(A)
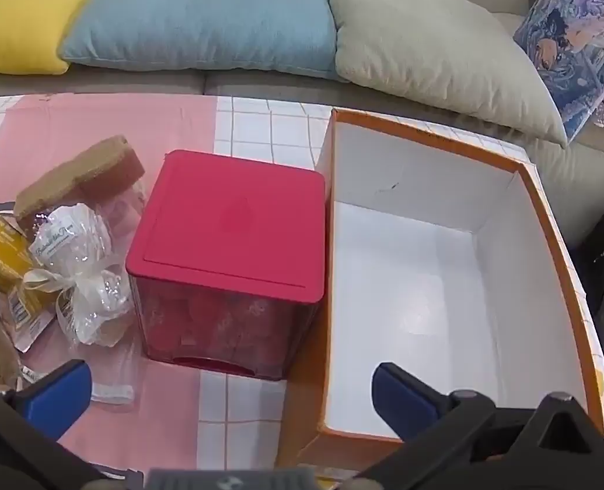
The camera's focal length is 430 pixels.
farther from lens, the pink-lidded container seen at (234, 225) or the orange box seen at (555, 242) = orange box
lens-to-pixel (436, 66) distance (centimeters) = 61.2
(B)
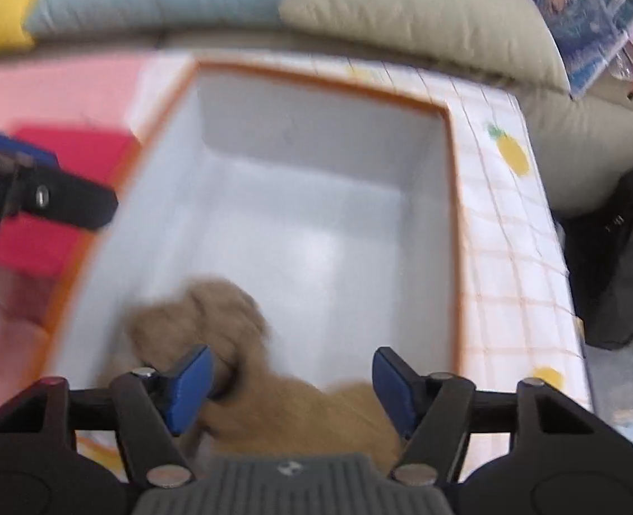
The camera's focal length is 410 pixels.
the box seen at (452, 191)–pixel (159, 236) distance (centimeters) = 22.7
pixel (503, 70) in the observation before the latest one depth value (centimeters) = 64.9
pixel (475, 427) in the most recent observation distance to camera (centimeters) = 8.7
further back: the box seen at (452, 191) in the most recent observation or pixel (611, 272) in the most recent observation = pixel (611, 272) in the most recent observation
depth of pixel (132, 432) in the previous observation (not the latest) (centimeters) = 28.4
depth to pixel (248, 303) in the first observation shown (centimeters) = 26.7
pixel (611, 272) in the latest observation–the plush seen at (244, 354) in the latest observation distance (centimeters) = 71.4
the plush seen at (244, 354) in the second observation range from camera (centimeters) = 24.5
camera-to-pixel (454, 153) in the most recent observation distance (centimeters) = 28.2
